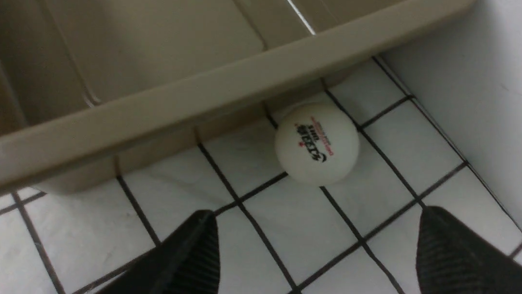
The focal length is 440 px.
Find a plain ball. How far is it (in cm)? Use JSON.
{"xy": [316, 139], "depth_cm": 19.3}
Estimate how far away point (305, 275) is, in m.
0.200
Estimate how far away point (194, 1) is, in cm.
26.4
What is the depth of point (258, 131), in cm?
23.0
